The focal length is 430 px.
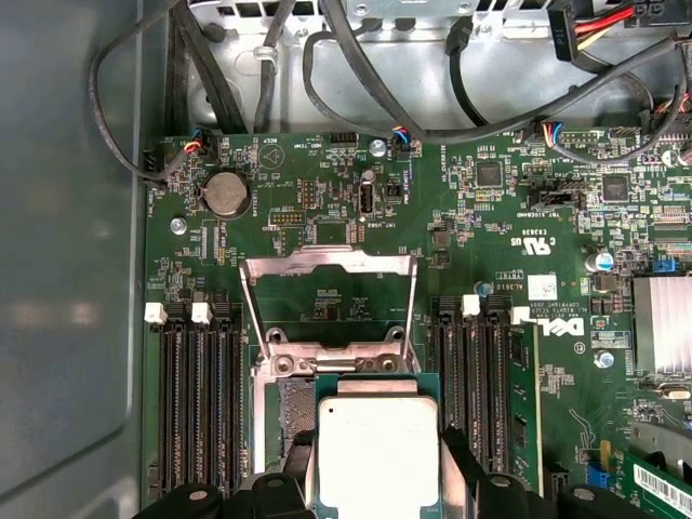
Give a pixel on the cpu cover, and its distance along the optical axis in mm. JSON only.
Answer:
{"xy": [330, 260], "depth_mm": 197}

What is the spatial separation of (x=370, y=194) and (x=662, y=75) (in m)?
0.155

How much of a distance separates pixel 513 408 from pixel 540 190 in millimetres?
99

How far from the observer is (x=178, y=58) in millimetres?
220

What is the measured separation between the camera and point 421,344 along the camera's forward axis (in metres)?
0.194

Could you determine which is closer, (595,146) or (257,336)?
(257,336)

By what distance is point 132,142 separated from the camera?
194 mm

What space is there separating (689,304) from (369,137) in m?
0.158

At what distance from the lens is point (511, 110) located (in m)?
0.214

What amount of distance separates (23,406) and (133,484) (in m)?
0.082

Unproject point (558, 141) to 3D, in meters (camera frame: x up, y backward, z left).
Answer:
(0.058, -0.197, -0.099)

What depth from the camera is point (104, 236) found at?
0.174 m

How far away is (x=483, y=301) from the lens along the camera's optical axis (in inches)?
7.28

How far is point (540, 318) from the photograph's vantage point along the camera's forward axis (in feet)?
0.635

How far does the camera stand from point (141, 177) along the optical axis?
0.199m

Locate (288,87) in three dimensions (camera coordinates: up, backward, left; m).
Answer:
(0.092, -0.220, 0.029)

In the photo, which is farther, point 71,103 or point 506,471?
point 506,471

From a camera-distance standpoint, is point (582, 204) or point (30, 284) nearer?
point (30, 284)
